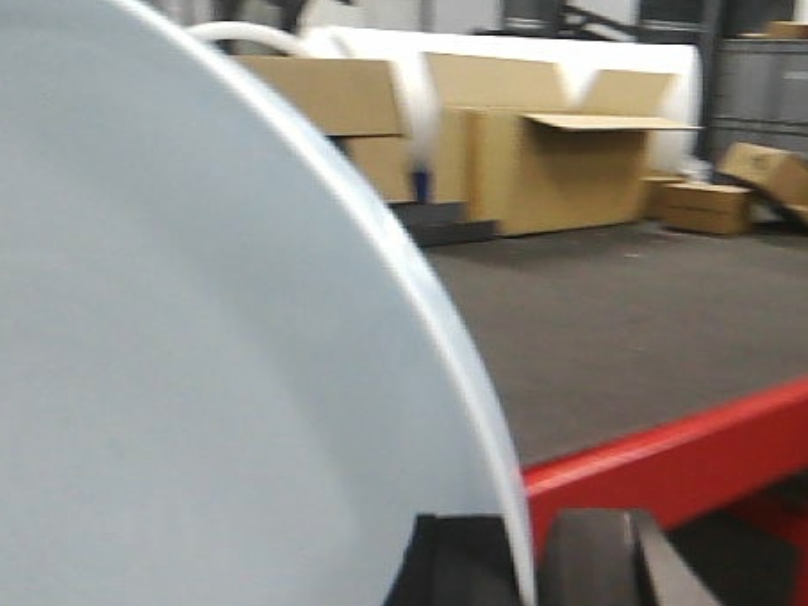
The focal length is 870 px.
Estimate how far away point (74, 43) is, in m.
0.125
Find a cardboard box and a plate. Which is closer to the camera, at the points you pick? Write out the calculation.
Cardboard box: pixel (709, 209), depth ≈ 205.8 cm
Plate: pixel (222, 378), depth ≈ 14.2 cm
Compare the depths: 14.2 < 205.8
Closer: plate
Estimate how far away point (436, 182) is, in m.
1.455
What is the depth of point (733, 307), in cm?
143.5
